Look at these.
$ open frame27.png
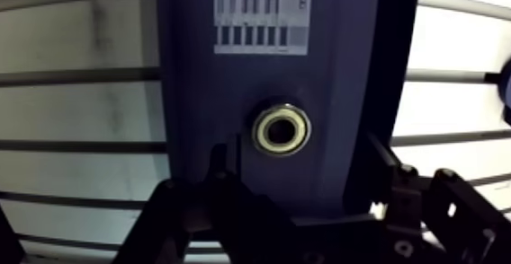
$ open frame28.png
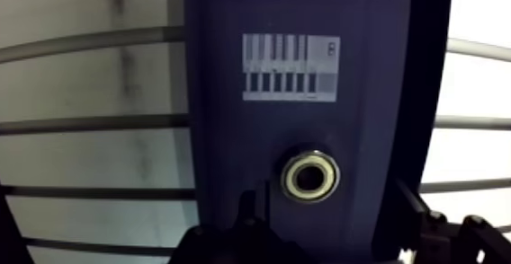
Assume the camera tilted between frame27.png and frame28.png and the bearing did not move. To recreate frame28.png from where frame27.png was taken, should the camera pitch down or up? Up
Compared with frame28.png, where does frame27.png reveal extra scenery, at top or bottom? Bottom
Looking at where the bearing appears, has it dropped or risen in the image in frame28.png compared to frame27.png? Dropped
